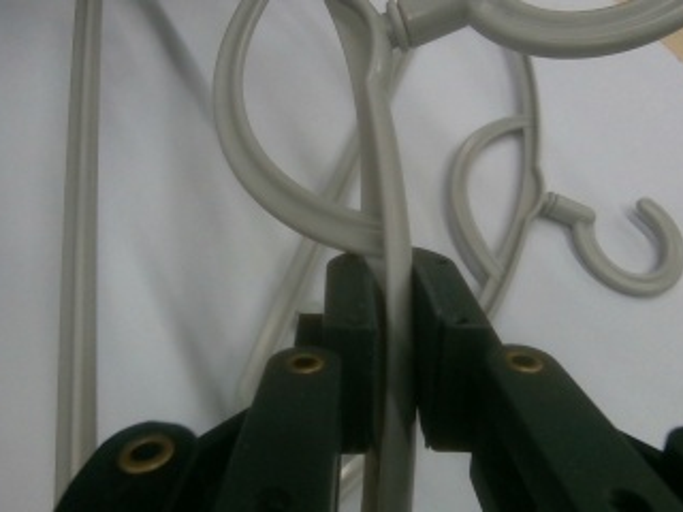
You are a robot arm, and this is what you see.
<question>Figure out whether pixel (323, 43) or pixel (568, 30) is nearer the camera.
A. pixel (568, 30) B. pixel (323, 43)</question>
<answer>A. pixel (568, 30)</answer>
<question>Figure out whether pixel (7, 361) or pixel (135, 178) is nearer the camera.
A. pixel (7, 361) B. pixel (135, 178)</question>
<answer>A. pixel (7, 361)</answer>
<question>What depth does the camera see pixel (496, 257) at?
A. 7.4 centimetres B. 10.9 centimetres C. 23.5 centimetres D. 16.0 centimetres</question>
<answer>C. 23.5 centimetres</answer>
<question>Where along the depth axis is pixel (150, 190), counting from the camera?
A. 3.6 centimetres B. 21.8 centimetres C. 6.6 centimetres D. 12.0 centimetres</question>
<answer>B. 21.8 centimetres</answer>
